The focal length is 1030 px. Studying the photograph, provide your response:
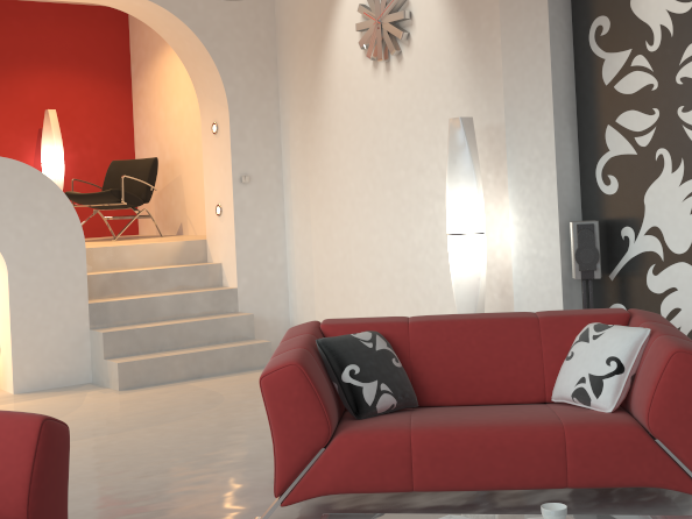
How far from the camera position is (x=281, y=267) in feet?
29.0

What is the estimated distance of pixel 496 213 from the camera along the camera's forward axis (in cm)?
677

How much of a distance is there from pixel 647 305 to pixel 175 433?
110 inches

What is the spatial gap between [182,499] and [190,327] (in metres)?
3.46

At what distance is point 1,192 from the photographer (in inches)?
293

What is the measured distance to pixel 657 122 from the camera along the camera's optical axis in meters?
5.69

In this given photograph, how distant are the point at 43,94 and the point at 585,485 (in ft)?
26.7

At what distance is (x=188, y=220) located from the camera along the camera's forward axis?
10.3 meters

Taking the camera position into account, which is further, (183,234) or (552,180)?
(183,234)

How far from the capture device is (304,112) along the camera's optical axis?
27.9 ft

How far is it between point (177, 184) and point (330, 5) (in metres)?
3.12

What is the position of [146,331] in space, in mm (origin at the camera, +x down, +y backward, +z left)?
(540, -7860, 1515)

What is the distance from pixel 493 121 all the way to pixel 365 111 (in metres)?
1.39

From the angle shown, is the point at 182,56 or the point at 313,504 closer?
the point at 313,504

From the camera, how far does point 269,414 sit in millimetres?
4151

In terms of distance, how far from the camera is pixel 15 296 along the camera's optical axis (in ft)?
24.7

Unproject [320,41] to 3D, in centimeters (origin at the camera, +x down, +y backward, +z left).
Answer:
(-176, -823, 20)

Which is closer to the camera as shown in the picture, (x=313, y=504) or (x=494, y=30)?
(x=313, y=504)

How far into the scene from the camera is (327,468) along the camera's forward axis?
4.13 m

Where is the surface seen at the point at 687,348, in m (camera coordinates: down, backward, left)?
(0.34, -4.05, -1.32)

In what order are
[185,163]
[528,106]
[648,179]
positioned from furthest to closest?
[185,163]
[528,106]
[648,179]

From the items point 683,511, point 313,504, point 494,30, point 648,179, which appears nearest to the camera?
point 683,511

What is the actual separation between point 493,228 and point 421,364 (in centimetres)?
228
